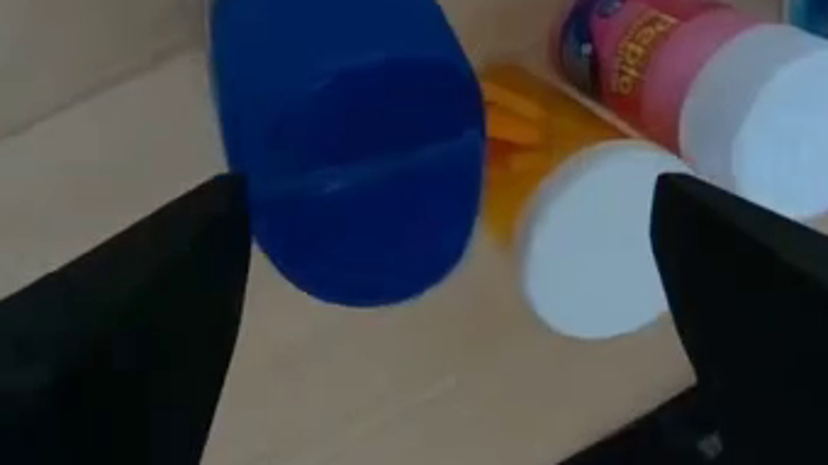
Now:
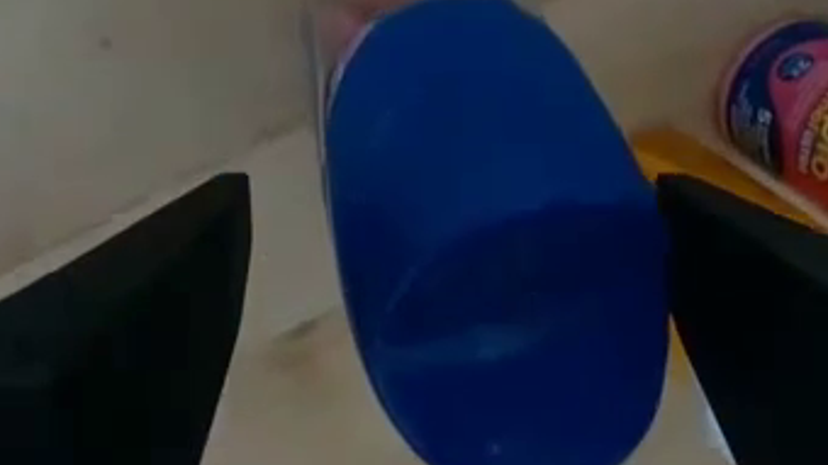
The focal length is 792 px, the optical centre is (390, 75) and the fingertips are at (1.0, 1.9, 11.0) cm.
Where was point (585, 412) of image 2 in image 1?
[411, 233]
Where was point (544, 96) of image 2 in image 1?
out of view
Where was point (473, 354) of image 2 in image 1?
[323, 189]
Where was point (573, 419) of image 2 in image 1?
[401, 238]
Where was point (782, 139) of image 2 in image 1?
[599, 66]
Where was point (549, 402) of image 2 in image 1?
[382, 223]
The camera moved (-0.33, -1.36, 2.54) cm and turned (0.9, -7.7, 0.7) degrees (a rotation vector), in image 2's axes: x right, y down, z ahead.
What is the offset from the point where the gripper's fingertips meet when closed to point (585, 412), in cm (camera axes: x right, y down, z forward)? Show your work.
Same point in image 1: (411, 233)
Lens distortion: small
With the camera's turn undone = (411, 233) rotated by (-0.9, 7.7, -0.7) degrees = (521, 247)
Disparity in y = 247 - 412 = -165 px
Pixels from centre = 247 - 75 = 172 px
Depth = (focal length · move down - pixels from centre · move ahead) / disparity = (792 · (-1.36) - 172 · 2.54) / (-165) = (-1077.12 - 436.88) / (-165) = -1514 / (-165) = 9.2 cm
Right of the camera = (x - centre x) · depth / focal length = (585 - 390) · 9.2 / 792 = 2.3 cm
Down from the camera = (y - centre y) · depth / focal length = (412 - 75) · 9.2 / 792 = 3.9 cm
Offset = (right, down, depth) - fingertips = (2.3, 3.9, 9.2) - (1.0, 1.9, 11.0) = (1.3, 2.0, -1.8) cm
Would closing now pinch that exact spot? maybe
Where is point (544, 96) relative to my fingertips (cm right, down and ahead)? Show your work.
Same point in image 1: out of view, so can't triangulate
Estimated depth ≈ 9.8 cm
Right of the camera = (x - centre x) · depth / focal length = (544 - 390) · 9.8 / 792 = 1.9 cm
Down from the camera = (y - centre y) · depth / focal length = (96 - 75) · 9.8 / 792 = 0.3 cm
Offset = (right, down, depth) - fingertips = (1.9, 0.3, 9.8) - (1.0, 1.9, 11.0) = (0.9, -1.6, -1.2) cm
Would closing now pinch that exact spot? no
